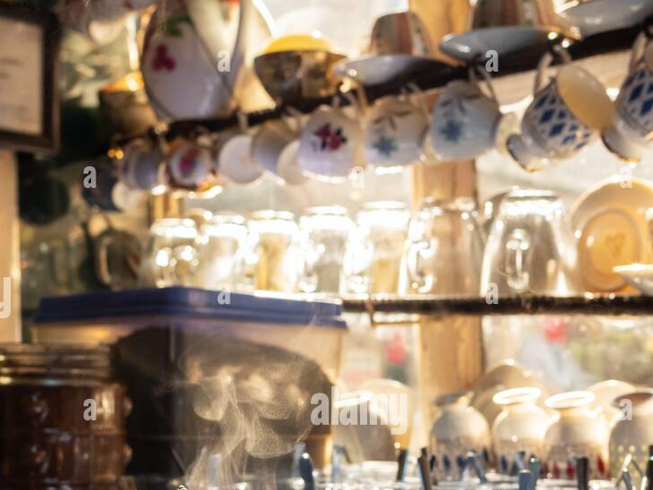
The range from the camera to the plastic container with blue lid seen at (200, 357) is 110.3 centimeters.
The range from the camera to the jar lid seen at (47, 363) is 106.5 centimeters.
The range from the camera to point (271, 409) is 115.3 centimeters.
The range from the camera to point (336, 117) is 123.5 centimeters.
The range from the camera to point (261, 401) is 115.6 centimeters.
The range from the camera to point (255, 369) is 114.2 centimeters.
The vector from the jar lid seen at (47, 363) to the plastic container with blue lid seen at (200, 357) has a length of 9.9 centimeters.
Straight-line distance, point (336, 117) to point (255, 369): 21.4 centimeters.
